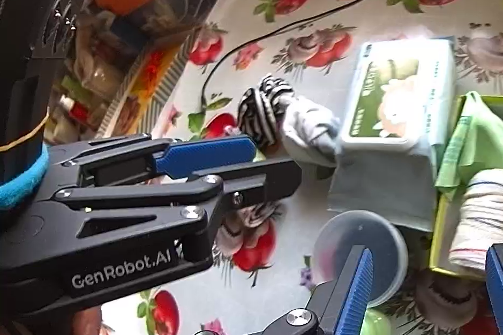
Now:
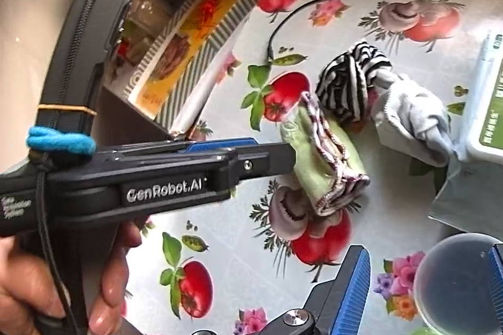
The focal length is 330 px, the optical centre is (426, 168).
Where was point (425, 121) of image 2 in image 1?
[314, 130]
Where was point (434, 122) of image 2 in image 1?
[322, 129]
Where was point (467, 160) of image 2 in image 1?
[342, 153]
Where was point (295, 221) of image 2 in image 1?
[234, 237]
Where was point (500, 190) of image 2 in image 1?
[375, 173]
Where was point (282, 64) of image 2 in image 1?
[213, 108]
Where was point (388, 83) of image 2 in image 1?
[287, 106]
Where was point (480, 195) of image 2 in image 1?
[362, 181]
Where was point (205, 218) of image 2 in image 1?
hidden
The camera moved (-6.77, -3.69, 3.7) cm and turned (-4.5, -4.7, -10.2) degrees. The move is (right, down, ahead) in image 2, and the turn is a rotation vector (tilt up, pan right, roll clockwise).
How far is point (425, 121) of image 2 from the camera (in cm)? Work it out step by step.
Same point in image 1: (314, 130)
Lens distortion: too large to triangulate
Depth by eye ~ 25.3 cm
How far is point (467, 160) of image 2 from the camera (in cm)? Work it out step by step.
Same point in image 1: (342, 153)
Lens distortion: small
With the camera's turn undone = (342, 153) rotated by (4.5, 4.7, 10.2) degrees = (376, 115)
Disparity in x = 376 - 467 = -91 px
Pixels from centre = 376 - 426 = -50 px
Depth = (focal length * move right - pixels from centre * move ahead) / disparity = (330 * (-6.77) - (-50) * 3.7) / (-91) = (-2234.1 - (-185)) / (-91) = -2049.1 / (-91) = 22.5 cm
